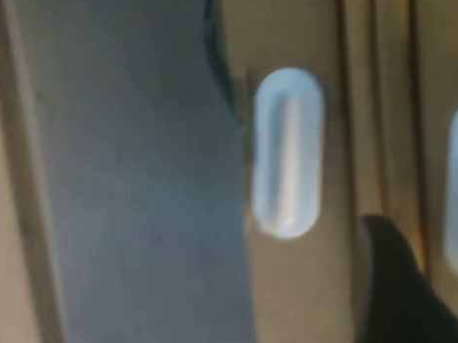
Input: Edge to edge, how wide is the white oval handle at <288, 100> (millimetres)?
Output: 15 millimetres
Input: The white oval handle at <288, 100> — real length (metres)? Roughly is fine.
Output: 0.04 metres
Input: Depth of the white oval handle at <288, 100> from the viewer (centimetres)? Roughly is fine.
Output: 13 centimetres
